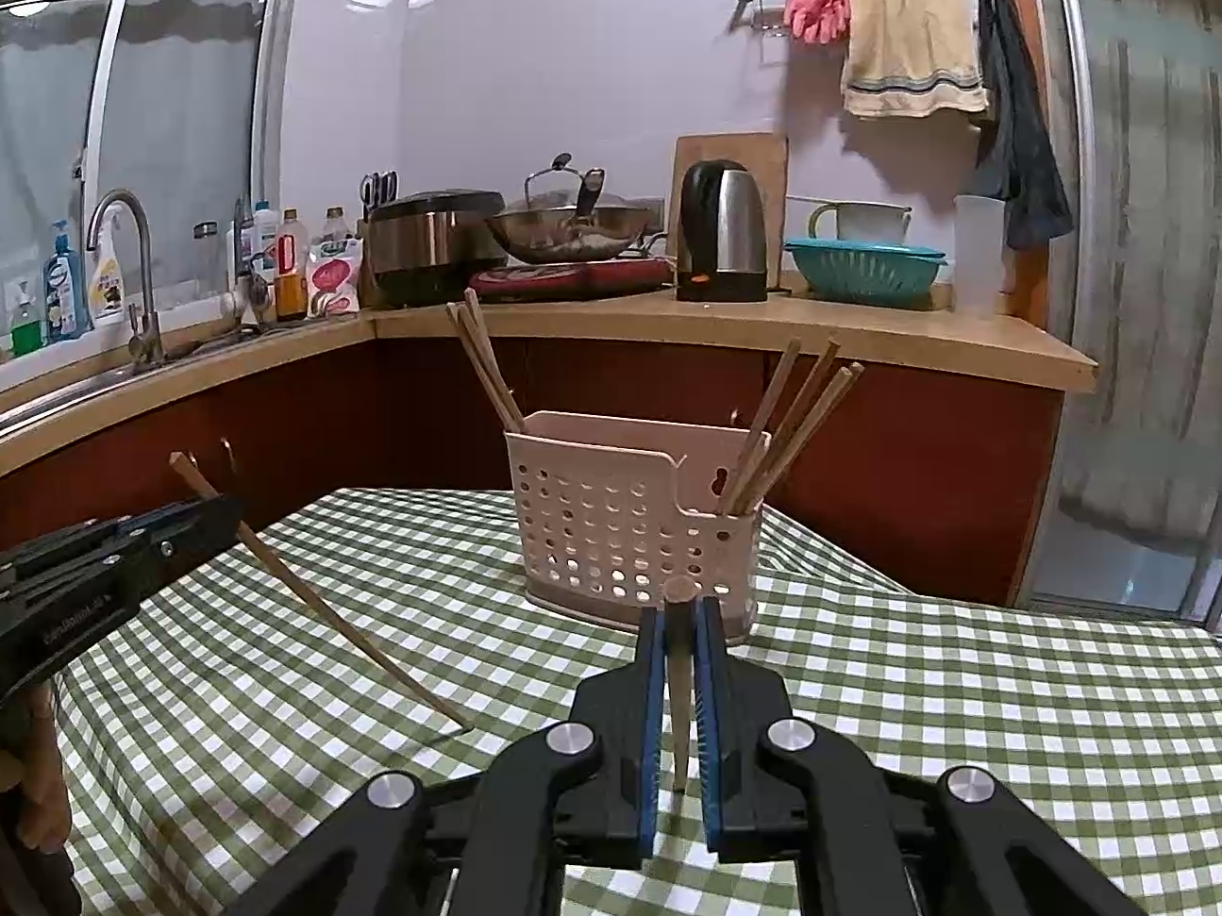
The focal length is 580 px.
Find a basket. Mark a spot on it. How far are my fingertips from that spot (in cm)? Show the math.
Where the fingertips would meet: at (680, 639), depth ≈ 12.9 cm
Basket: at (616, 502), depth ≈ 39.2 cm
Ahead = object depth - fingertip depth = 39.2 - 12.9 = 26.3 cm
Right of the fingertips ≈ -4.1 cm
Down from the fingertips ≈ -2.1 cm
Total distance = sqrt(ahead^2 + right^2 + down^2) = sqrt(26.3^2 + (-4.1)^2 + (-2.1)^2) = 26.7 cm
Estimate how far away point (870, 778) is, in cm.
6.6
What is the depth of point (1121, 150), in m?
0.959
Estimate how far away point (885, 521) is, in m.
0.722
